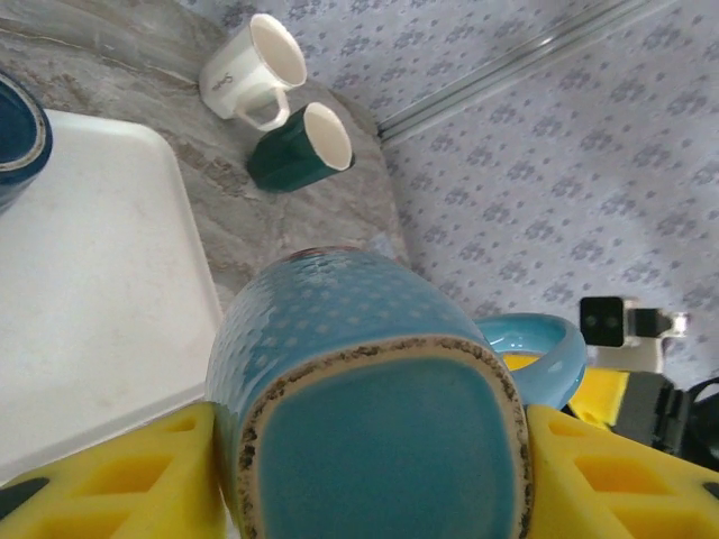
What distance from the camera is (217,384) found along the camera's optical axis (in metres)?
0.090

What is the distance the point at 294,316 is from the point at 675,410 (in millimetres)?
322

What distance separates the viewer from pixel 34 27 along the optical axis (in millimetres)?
384

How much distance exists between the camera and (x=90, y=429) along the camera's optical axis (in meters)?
0.331

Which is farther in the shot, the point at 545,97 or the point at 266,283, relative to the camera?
the point at 545,97

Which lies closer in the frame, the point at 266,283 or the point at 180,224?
the point at 266,283

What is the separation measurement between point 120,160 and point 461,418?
0.439 m

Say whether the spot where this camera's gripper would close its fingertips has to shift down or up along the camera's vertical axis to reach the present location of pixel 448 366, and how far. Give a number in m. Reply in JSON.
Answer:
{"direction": "up", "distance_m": 0.019}

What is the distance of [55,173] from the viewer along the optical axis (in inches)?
14.24

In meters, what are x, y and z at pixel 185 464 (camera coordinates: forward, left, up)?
(0.069, 0.028, -0.031)

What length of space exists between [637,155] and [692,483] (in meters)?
0.784

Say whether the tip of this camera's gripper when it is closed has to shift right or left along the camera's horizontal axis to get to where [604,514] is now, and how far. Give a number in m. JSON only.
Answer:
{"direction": "right", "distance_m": 0.030}

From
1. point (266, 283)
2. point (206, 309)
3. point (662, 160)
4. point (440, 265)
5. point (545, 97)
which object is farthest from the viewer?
point (440, 265)

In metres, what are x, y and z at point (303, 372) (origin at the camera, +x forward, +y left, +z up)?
(0.068, 0.009, -0.016)

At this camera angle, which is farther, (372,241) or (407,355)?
(372,241)

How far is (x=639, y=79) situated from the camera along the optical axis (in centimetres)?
70.5

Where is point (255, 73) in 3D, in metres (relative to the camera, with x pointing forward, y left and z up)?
(0.464, 0.116, 0.208)

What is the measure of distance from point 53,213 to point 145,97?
0.174 meters

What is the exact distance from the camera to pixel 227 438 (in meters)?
0.074

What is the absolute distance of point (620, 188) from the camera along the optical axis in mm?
717

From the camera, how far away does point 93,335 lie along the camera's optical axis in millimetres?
352

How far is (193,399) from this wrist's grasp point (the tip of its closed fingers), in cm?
35.6

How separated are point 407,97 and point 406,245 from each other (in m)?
0.297

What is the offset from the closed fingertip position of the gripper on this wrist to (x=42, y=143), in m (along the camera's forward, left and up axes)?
(0.186, 0.208, 0.116)

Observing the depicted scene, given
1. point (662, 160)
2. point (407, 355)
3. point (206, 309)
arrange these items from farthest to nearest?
point (662, 160) → point (206, 309) → point (407, 355)

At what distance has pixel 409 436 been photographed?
0.237 feet

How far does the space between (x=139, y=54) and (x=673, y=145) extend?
2.468 ft
